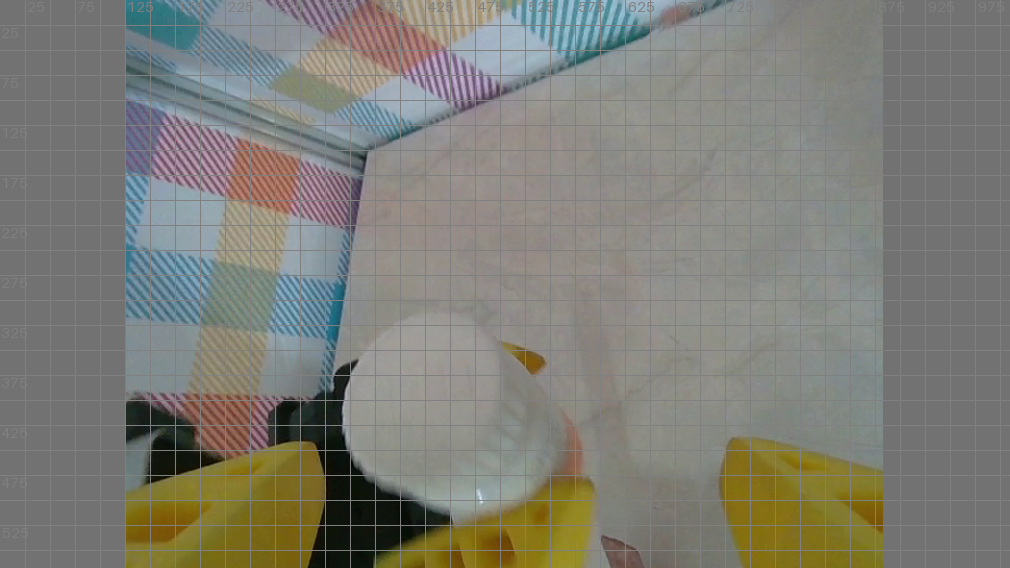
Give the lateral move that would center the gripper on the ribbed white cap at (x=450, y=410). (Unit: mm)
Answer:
15 mm left
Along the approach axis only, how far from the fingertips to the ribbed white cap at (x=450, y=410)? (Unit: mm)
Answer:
18 mm
